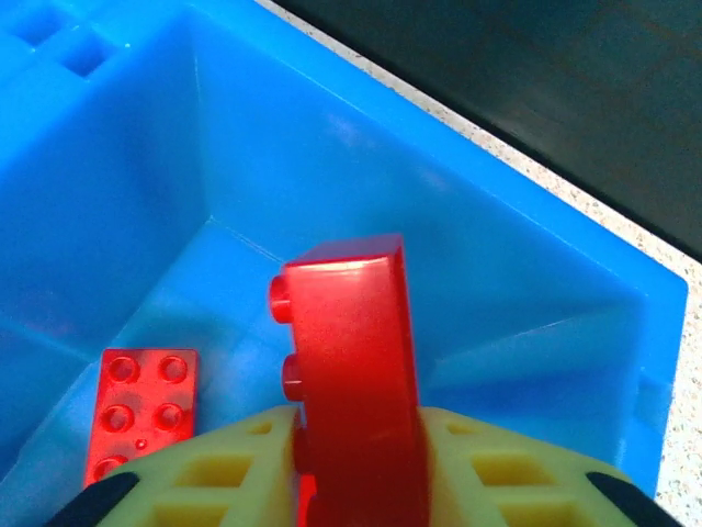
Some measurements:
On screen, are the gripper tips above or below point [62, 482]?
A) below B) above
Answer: B) above
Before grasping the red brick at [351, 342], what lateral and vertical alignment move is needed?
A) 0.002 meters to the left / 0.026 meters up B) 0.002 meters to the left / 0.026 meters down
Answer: A) 0.002 meters to the left / 0.026 meters up
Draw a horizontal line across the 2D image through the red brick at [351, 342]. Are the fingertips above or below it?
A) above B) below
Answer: B) below
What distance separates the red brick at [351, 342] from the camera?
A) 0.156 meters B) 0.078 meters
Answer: B) 0.078 meters
